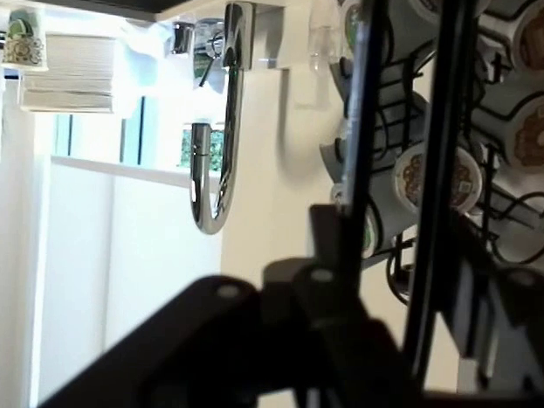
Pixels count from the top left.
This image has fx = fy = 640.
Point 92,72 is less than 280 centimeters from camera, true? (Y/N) Y
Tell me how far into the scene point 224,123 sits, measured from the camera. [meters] approximately 1.146 meters
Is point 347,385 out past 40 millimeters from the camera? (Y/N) Y
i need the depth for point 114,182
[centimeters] approximately 222.4 centimeters
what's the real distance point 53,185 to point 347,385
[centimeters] approximately 292.6 centimeters
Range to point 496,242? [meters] approximately 0.405 meters
